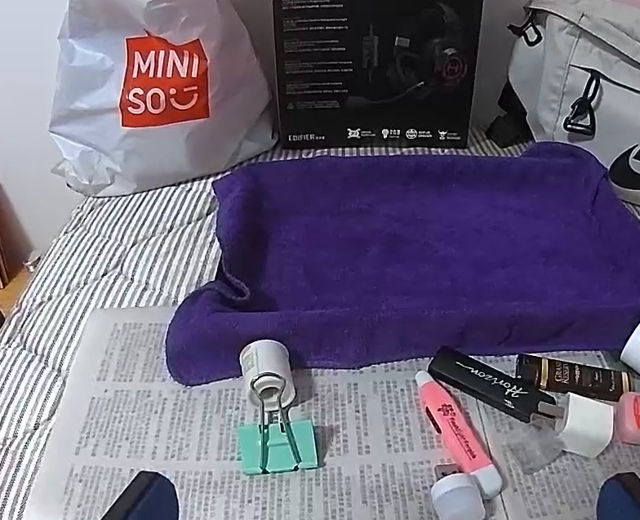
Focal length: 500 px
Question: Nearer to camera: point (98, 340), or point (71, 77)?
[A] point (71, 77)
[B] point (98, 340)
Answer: [B]

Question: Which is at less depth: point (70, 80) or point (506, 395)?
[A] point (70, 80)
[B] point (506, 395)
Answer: [B]

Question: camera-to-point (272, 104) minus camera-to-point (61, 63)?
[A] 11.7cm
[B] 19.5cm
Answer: [A]

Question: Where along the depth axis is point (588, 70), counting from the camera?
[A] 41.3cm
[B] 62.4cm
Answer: [A]

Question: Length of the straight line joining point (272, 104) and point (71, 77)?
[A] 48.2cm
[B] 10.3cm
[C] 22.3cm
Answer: [C]

